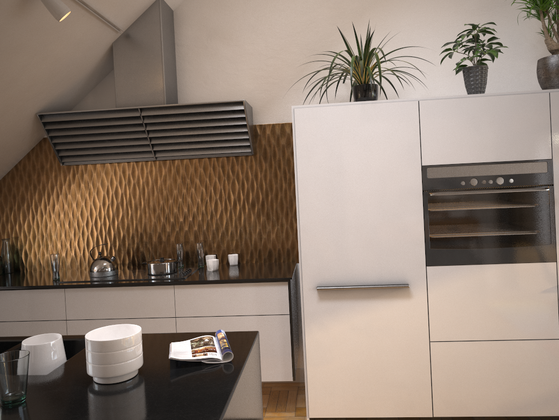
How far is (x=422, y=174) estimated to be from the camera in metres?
2.86

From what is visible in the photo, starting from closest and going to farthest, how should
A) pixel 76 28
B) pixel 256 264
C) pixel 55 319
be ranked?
pixel 76 28
pixel 55 319
pixel 256 264

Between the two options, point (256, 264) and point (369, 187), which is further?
point (256, 264)

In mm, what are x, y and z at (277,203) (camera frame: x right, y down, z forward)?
(-15, 110, 3734)

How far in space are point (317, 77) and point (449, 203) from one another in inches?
56.6

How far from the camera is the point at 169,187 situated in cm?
381

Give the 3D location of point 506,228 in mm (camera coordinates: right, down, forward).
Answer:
(1328, 227, 2831)

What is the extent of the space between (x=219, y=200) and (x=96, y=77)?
1346mm

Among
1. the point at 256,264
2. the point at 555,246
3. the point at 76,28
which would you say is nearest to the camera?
the point at 555,246

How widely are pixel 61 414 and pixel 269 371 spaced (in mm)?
1948

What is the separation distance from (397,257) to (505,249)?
0.62m

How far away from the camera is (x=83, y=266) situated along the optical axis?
3.88 meters

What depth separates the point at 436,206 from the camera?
2864 millimetres

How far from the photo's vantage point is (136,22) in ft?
11.5

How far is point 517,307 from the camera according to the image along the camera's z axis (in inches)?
112

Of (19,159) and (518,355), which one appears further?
(19,159)

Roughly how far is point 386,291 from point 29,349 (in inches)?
75.5

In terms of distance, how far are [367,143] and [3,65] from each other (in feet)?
7.21

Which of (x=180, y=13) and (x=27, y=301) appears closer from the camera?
(x=27, y=301)

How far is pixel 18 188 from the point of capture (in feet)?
12.8

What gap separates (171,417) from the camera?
1315 millimetres

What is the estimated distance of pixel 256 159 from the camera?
374 centimetres

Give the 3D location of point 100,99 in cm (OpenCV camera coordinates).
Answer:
(-142, -71, 384)
